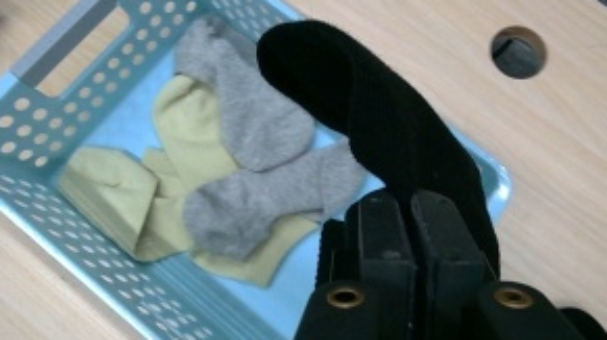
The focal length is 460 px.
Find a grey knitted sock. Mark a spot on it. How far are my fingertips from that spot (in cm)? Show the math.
Where the fingertips would meet: at (398, 224), depth ≈ 11.2 cm
Grey knitted sock: at (265, 124), depth ≈ 35.2 cm
Ahead = object depth − fingertip depth = 35.2 − 11.2 = 24.0 cm
Right of the fingertips ≈ -8.3 cm
Down from the fingertips ≈ -6.4 cm
Total distance = √(ahead² + right² + down²) = √(24.0² + (-8.3)² + (-6.4)²) = 26.2 cm
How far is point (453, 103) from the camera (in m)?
0.373
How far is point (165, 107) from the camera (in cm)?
35.8
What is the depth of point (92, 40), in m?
0.375
